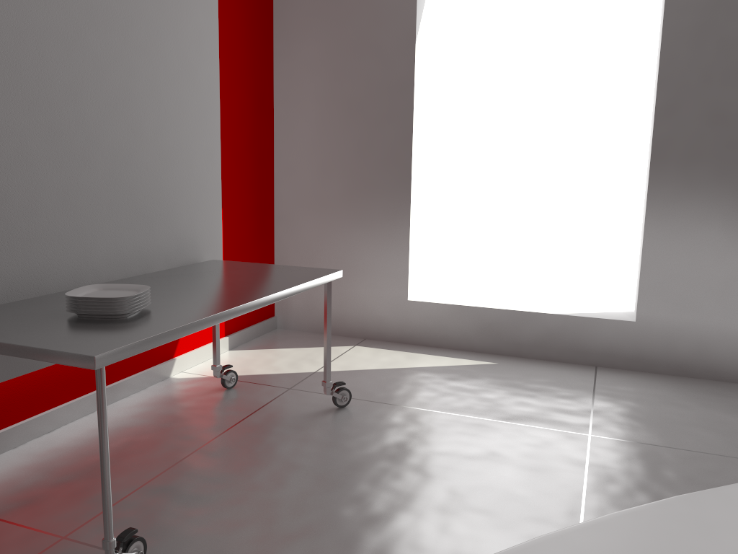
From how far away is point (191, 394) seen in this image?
326cm

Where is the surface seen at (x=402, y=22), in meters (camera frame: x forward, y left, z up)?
(3.98, -0.21, 1.59)

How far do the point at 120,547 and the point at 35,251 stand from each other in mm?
1111

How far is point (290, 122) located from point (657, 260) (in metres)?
2.49

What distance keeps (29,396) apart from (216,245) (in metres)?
1.13

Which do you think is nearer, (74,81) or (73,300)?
(73,300)

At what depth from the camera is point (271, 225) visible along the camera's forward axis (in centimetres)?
447

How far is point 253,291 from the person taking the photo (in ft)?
7.99

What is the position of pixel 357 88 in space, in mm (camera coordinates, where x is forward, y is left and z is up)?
(4147, 72, 1223)

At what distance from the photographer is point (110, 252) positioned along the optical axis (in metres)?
2.64

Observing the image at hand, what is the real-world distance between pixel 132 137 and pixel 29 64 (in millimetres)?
545

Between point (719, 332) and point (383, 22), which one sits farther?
point (383, 22)

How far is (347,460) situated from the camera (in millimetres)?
2553

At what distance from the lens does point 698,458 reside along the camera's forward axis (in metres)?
2.64

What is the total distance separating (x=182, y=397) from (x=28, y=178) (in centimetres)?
139

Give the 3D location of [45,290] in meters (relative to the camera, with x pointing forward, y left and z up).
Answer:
(2.35, 1.19, -0.05)

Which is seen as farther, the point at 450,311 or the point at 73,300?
the point at 450,311

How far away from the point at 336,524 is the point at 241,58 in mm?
2946

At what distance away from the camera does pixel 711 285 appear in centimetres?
358

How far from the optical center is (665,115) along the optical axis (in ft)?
11.6

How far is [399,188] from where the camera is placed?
415 centimetres

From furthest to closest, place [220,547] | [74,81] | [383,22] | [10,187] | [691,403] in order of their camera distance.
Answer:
[383,22] → [691,403] → [74,81] → [10,187] → [220,547]

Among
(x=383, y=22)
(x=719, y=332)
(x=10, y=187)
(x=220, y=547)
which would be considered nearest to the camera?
(x=220, y=547)
